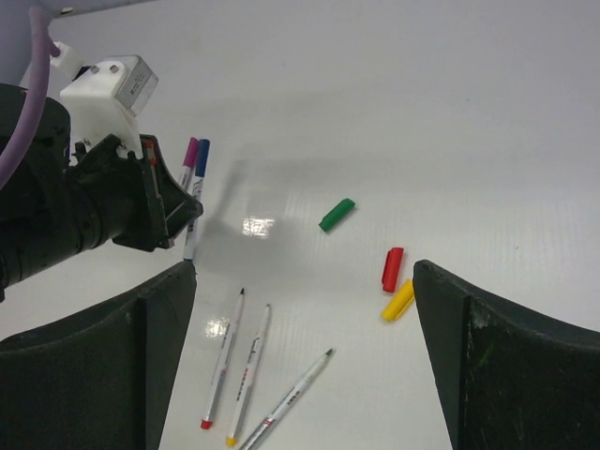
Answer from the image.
Find the depth of the loose red cap at column 392, row 269. I need it in centimeters. Return JSON.
Answer: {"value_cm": 33.7}
How far do you reckon the green cap at column 337, row 215 is from the loose red cap at column 392, row 269, in centimeters? Return JSON.
Answer: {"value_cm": 7.9}
Find the depth of the surface at column 31, row 102. I need it in centimeters. Return JSON.
Answer: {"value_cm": 17.6}
distance from camera to the green cap at column 337, row 215, in centimeters? Return JSON.
Answer: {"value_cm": 37.3}
In this picture, how far from the camera is the surface at column 317, row 316, in centimeters? Return JSON.
Answer: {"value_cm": 35.2}
